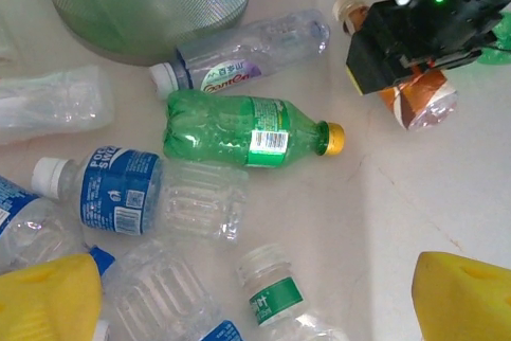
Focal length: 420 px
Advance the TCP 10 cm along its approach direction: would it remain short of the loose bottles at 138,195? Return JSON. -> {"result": true}
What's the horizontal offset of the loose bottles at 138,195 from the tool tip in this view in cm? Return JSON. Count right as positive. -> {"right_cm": -8.1}
